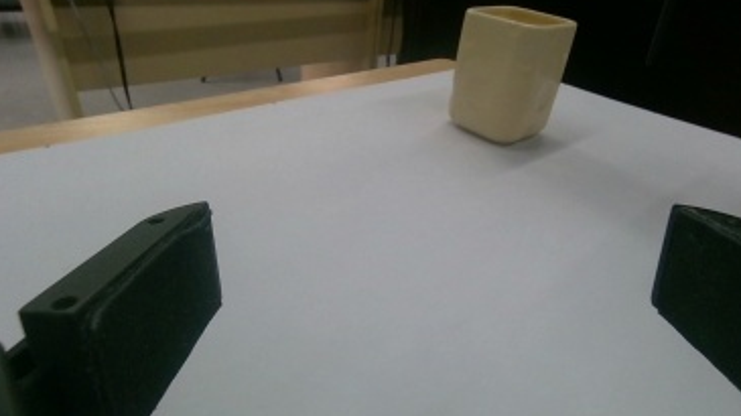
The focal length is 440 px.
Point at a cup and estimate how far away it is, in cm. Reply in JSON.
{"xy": [516, 39], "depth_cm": 37.1}
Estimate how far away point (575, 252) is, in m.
0.294
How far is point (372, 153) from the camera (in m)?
0.386
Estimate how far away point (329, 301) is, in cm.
23.5
